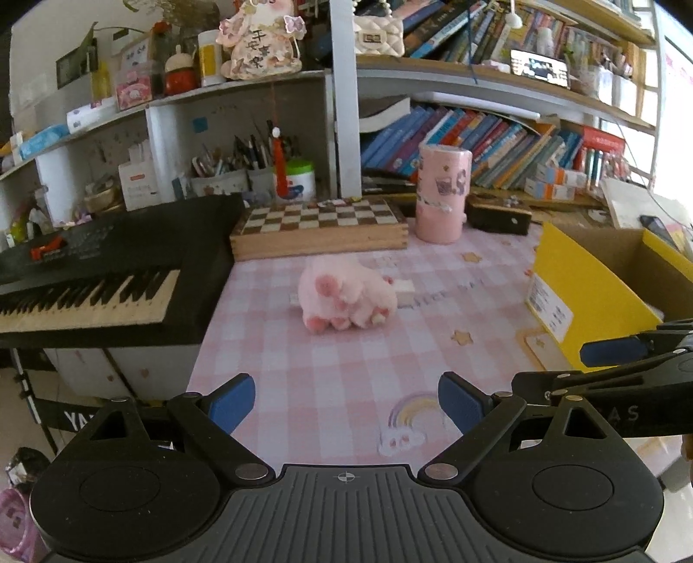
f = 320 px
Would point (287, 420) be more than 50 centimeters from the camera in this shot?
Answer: No
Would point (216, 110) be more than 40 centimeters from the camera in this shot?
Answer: Yes
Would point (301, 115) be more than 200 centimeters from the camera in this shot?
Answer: No
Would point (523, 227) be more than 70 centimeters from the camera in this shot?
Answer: No
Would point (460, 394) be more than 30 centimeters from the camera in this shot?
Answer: No
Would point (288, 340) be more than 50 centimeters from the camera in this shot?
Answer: No
